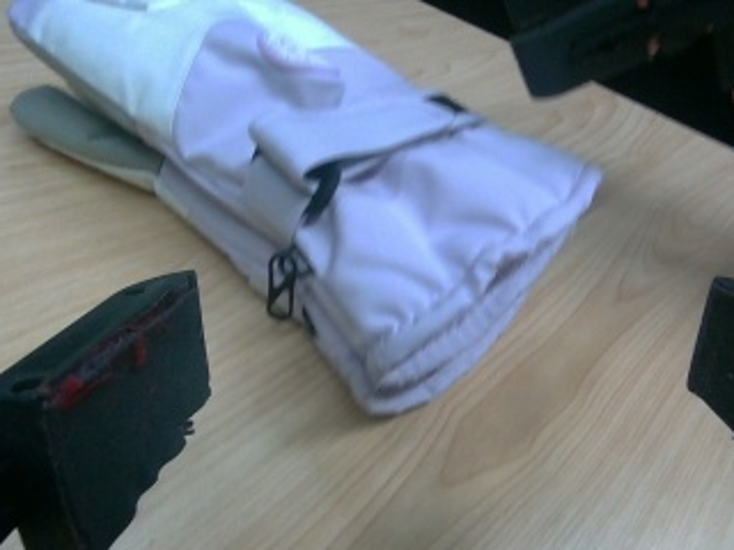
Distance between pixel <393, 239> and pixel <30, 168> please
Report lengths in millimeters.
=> 189mm.
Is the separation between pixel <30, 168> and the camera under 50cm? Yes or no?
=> Yes.
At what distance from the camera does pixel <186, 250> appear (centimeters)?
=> 21.2cm.
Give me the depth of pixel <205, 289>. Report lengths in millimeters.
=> 197mm.
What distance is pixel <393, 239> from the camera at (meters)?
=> 0.147m.
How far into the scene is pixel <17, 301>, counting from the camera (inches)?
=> 7.2in.
